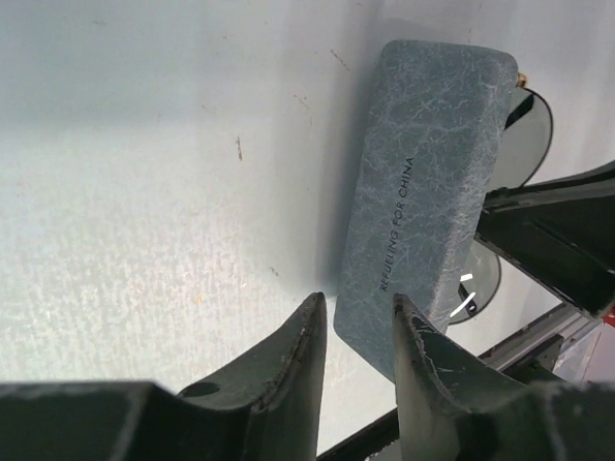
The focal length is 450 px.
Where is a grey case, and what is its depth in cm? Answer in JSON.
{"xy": [443, 82], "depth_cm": 18.3}
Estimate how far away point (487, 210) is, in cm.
22.2
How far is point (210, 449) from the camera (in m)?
0.05
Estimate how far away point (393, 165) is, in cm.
20.9
